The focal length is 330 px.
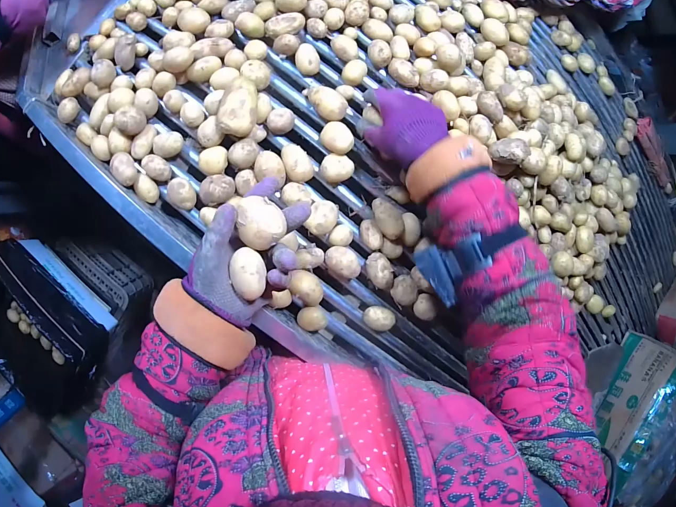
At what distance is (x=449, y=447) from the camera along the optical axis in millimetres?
180

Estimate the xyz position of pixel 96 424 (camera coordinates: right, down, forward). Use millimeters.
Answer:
(-253, 180, 236)

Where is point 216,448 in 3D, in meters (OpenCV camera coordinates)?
(-0.088, 0.143, 0.196)

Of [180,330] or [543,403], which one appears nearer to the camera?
[543,403]

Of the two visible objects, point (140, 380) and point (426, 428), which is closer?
point (426, 428)

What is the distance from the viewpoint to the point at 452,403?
0.777 feet

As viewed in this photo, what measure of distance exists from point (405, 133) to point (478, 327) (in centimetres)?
22.0

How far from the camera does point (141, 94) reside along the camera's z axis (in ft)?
1.125

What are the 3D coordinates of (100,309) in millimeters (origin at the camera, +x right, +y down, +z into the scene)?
(-662, 158, 720)

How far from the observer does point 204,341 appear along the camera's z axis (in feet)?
0.907

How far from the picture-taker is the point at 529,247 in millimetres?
277

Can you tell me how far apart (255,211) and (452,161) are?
0.633 ft

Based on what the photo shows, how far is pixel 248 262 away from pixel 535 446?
0.942 ft

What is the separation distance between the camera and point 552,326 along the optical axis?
9.55 inches

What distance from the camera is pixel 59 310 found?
553 mm

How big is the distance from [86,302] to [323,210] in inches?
29.22

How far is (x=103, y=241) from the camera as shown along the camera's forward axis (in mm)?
970

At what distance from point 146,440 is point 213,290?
0.176 meters

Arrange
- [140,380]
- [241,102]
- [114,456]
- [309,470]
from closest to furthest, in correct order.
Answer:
[309,470], [114,456], [140,380], [241,102]

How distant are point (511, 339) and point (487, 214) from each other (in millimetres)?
121

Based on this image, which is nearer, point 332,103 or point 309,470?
point 309,470

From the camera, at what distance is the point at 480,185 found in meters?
0.296

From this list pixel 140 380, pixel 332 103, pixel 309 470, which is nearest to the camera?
pixel 309 470
